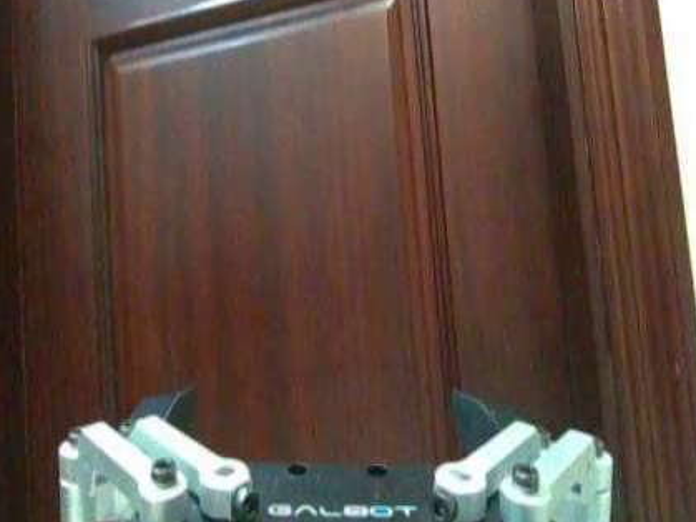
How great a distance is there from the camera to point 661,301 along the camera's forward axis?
1.619 feet

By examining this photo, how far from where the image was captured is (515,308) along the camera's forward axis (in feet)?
2.042

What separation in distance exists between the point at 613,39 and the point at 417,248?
0.829 ft

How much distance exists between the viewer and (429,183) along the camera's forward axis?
2.109 feet

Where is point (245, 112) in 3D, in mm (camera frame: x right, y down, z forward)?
(-133, -144, 679)

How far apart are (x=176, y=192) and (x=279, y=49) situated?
0.193 meters

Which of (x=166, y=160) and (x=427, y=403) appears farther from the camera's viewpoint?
(x=166, y=160)

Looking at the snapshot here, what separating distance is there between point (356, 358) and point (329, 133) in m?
0.206

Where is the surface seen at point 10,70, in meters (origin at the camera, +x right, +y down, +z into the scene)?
(-0.476, -0.201, 0.712)

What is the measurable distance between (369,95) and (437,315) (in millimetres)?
212

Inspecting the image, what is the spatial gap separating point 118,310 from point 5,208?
18.9 cm

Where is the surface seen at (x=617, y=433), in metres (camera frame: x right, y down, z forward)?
(0.238, 0.114, 0.511)

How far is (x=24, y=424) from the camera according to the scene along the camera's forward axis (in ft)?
2.288

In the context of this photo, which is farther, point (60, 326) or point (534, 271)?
point (60, 326)

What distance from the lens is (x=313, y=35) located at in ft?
2.196

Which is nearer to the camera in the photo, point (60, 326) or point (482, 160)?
point (482, 160)

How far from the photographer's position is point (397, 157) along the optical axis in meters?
0.649

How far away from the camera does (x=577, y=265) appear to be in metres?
0.546

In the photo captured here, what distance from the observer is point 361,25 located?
0.660 meters

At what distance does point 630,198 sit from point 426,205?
213 millimetres

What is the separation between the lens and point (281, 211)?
26.36 inches
